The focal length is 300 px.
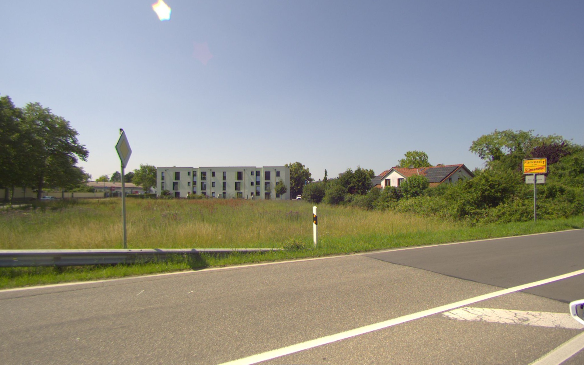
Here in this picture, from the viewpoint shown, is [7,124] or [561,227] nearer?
[561,227]

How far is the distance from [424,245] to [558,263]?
119 inches

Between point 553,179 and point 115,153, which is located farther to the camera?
point 553,179

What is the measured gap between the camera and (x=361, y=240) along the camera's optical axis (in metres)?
9.28

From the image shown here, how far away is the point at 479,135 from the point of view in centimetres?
3431

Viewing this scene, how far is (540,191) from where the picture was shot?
20.9 metres

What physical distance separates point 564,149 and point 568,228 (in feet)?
61.1

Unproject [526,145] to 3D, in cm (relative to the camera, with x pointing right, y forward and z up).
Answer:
(2221, 2867, 357)

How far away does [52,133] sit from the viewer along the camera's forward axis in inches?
1791

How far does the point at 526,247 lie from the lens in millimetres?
8163

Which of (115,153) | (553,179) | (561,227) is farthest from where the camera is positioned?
(553,179)

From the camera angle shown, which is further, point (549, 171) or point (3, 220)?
point (549, 171)

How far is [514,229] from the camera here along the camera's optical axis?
1170 cm

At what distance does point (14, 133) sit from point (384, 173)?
52390mm

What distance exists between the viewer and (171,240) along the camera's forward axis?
1150 cm

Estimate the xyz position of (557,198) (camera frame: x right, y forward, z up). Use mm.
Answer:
(17660, 20110, -889)

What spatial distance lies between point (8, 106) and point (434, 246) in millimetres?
46323

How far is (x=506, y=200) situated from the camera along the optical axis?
19658 millimetres

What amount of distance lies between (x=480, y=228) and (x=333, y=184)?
3815 centimetres

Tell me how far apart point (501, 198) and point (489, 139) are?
16.7m

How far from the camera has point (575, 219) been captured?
581 inches

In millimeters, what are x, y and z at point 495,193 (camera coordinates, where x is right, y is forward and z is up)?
(13762, 20468, -572)

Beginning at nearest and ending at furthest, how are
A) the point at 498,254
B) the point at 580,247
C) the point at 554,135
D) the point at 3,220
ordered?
the point at 498,254 < the point at 580,247 < the point at 3,220 < the point at 554,135
